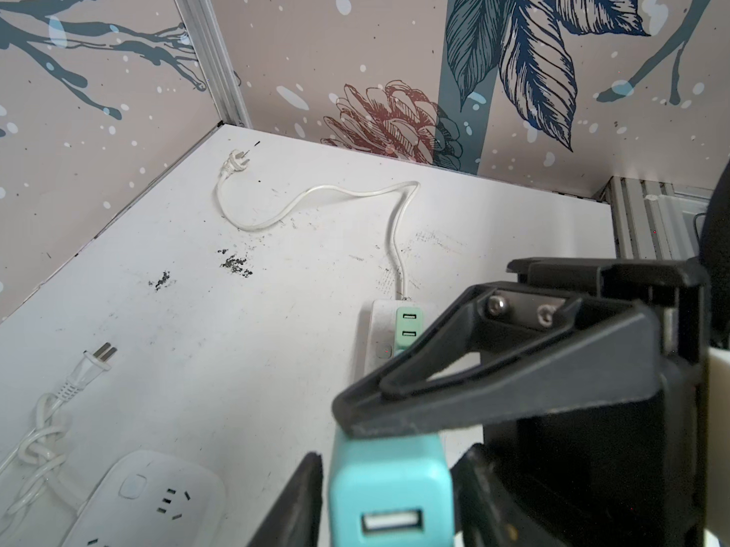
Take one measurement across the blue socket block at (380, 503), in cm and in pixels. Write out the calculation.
Actual size ≈ 2.5 cm
Opposite edges: (328, 503), (453, 503)
Size in the image = 453 - 328 = 125 px
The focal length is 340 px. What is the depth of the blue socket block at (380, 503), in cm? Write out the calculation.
Depth = focal length * actual size / size in the image = 340 * 2.5 / 125 = 6.8 cm
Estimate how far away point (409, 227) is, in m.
0.49
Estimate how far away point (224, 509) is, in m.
0.29
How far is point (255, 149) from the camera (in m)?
0.61
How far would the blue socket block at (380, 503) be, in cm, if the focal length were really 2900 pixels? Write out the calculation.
Depth = focal length * actual size / size in the image = 2900 * 2.5 / 125 = 58.0 cm
